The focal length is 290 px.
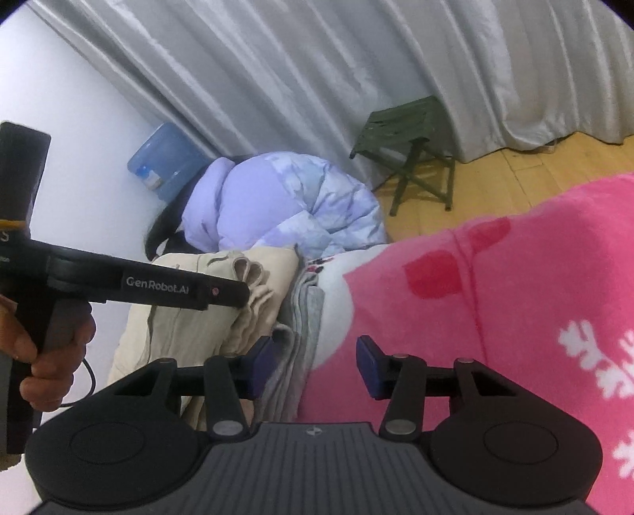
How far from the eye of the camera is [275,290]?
0.232 meters

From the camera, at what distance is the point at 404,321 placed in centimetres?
21.2

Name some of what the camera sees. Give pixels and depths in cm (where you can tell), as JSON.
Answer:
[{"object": "blue water bottle", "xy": [163, 159]}, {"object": "folded grey garment", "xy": [307, 313], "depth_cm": 25.4}, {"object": "blanket", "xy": [515, 297], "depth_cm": 17.2}]

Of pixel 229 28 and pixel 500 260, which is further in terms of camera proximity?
pixel 229 28

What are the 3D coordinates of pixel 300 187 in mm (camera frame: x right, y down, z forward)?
(-27, -185, 612)

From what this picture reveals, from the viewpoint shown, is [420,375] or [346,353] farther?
[346,353]

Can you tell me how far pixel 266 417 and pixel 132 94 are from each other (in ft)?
4.398

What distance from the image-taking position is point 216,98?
95.7cm

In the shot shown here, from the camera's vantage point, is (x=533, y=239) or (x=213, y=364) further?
(x=533, y=239)

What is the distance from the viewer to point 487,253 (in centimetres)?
20.2

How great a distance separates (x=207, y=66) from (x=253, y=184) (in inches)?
26.58

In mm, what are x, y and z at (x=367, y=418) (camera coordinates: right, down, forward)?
(37, 98, 187)

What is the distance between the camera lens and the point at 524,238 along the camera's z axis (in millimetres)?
190

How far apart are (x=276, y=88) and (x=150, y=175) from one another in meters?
0.546

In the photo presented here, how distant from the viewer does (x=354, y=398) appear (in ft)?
0.660

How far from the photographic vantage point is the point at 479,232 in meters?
0.220

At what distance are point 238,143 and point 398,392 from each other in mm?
1218

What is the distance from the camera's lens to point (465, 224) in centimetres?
23.8
